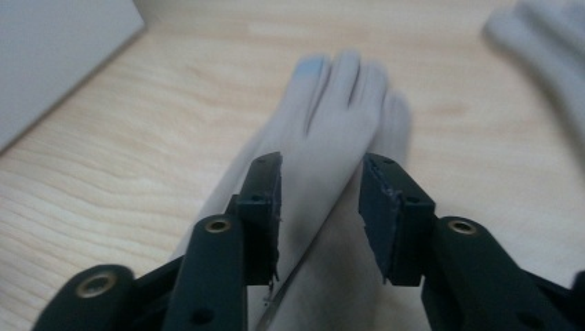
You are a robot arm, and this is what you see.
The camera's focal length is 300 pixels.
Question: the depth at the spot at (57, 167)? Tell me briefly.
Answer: Seen from the camera, the spot at (57, 167) lies at a depth of 17.9 centimeters.

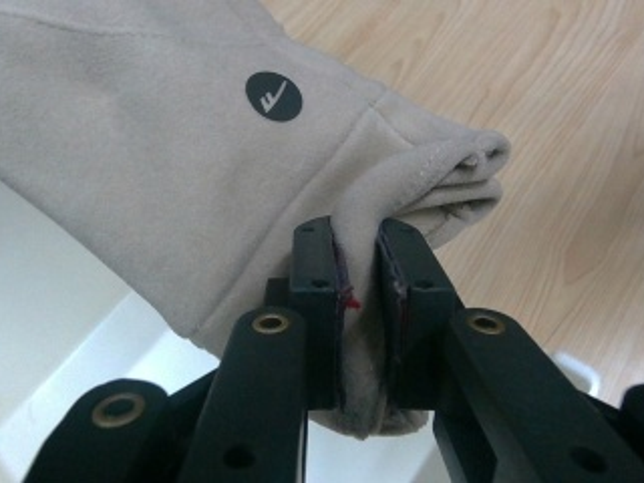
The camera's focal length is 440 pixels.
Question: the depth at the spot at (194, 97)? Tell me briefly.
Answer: Seen from the camera, the spot at (194, 97) lies at a depth of 12.4 centimeters.

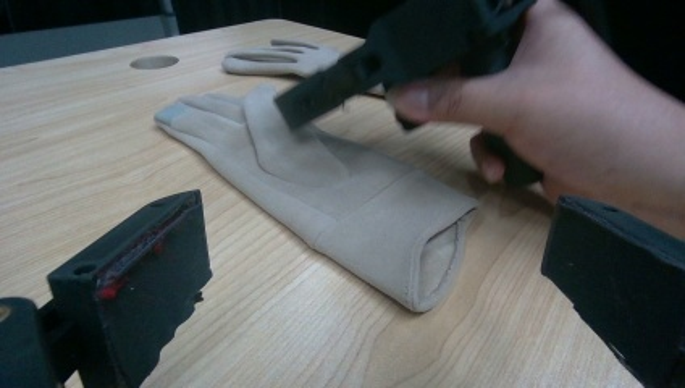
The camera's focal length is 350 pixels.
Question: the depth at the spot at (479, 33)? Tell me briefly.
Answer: Seen from the camera, the spot at (479, 33) lies at a depth of 14.1 centimeters.

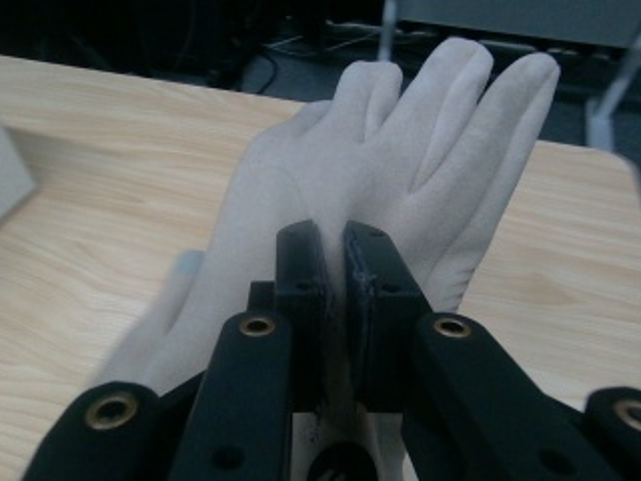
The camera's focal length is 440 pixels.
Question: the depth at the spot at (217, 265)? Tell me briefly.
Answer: Seen from the camera, the spot at (217, 265) lies at a depth of 10.7 centimeters.

